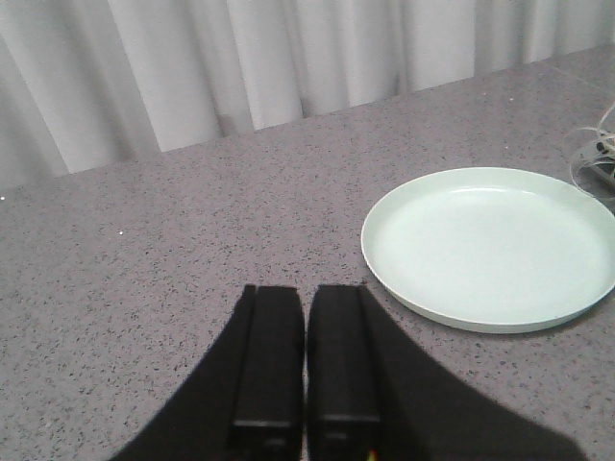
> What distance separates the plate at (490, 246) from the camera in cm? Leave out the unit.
37
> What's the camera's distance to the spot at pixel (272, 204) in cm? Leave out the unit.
48
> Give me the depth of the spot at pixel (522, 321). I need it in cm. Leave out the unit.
31
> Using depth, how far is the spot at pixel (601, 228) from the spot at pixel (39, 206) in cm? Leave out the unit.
58
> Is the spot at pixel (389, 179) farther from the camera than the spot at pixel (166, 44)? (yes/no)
no
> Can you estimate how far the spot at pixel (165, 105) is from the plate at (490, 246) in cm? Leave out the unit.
44
